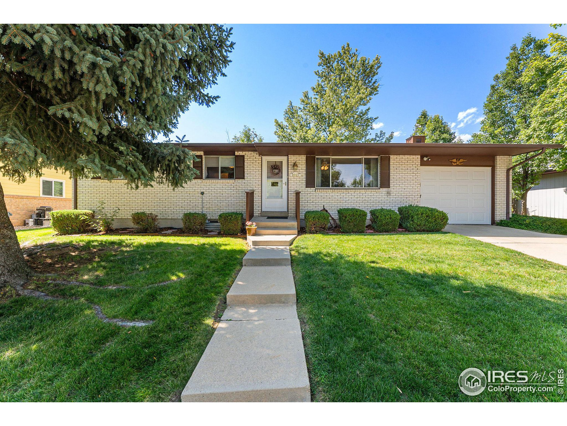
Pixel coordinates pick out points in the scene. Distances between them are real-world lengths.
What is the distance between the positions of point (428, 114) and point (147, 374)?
95.9ft

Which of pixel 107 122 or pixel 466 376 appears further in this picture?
pixel 107 122

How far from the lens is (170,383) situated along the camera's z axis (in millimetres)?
1545

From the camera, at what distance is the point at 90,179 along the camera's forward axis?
8.09 m

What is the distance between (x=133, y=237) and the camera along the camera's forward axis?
20.8 feet

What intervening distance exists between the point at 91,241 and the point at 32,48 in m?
4.20

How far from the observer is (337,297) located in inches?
109

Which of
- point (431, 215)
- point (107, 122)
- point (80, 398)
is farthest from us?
point (431, 215)

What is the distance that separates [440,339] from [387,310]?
528 mm

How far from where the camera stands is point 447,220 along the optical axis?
7.02 metres

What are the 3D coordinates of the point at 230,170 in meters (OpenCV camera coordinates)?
(-2.04, -1.65, 8.52)

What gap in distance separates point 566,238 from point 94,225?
14.1m

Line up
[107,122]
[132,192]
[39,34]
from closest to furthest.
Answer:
[39,34] < [107,122] < [132,192]

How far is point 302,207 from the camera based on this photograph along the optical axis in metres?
8.41

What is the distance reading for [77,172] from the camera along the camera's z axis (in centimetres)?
354

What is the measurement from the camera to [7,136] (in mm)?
2320

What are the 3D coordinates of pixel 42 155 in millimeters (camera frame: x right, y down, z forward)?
(-2796, -663, 2555)

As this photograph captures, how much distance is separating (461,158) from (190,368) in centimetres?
1073

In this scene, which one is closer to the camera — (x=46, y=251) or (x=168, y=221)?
(x=46, y=251)

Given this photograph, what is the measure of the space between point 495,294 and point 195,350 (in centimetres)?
346

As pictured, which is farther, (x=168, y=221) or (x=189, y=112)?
(x=168, y=221)

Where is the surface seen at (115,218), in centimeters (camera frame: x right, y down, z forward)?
(-623, 19, 816)

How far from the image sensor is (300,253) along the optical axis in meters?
4.71
